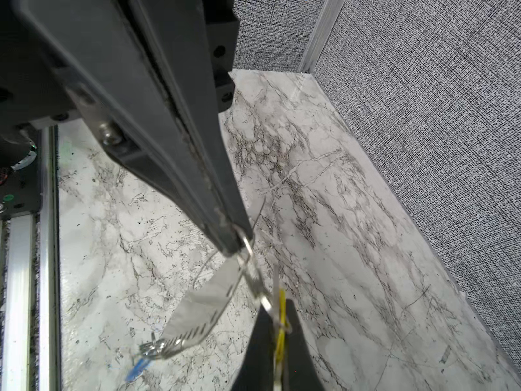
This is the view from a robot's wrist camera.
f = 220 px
To crop this photo so the blue key located at <136, 367> is cut out but the yellow key located at <281, 325> stays in, which side should be trimmed: right or left?
Answer:
left
Would the yellow key located at <281, 325> need a longer hook than the blue key located at <136, 367> to pull it in to the camera?
Answer:
no
Moving the blue key located at <136, 367> away from the photo's centre by pulling: which side is the puller on, left or right?
Answer:
left
Would `dist(the yellow key located at <281, 325>) < dist(the blue key located at <136, 367>)` evaluate to true, with dist measured from the camera?
Answer:
yes
